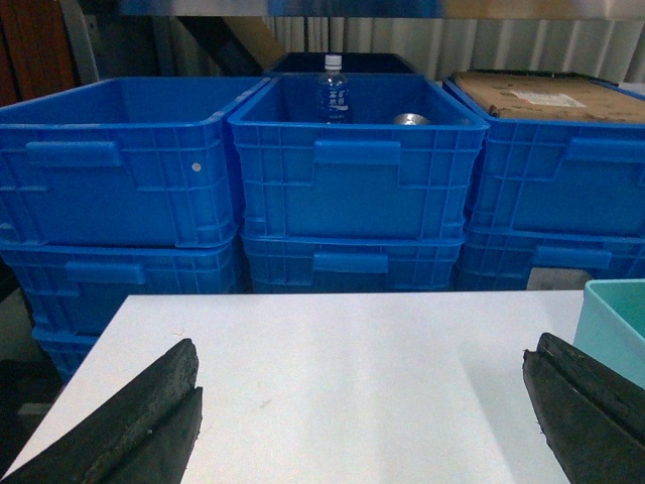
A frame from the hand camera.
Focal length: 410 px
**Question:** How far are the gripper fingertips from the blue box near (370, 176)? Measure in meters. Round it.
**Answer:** 0.43

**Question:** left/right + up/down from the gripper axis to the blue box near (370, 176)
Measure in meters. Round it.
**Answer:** right by 0.04; down by 0.11

